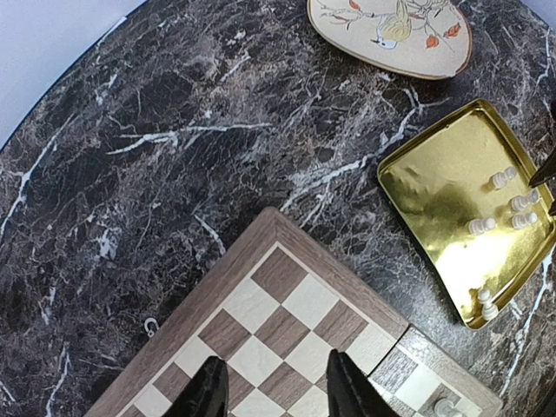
For the TCP to reach the painted bird, what translation is needed in the TCP frame, in inches? No need to be exact. Spell it out. -> five inches right; seven inches up; eleven inches forward
Tell me the end-effector-frame translation to the gold tray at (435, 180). (in inches) No need to be exact. Spell it out. -> six inches right; one inch up; seven inches forward
How far apart are the fingertips and the pawn at (489, 312), in inches? No need to be exact. Spell it out. -> nine inches
Given the gripper's current pointing direction, how far ahead of the fingertips is the brown-and-tan checked wooden board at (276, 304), in inches? No need to be exact. Spell it out. -> four inches
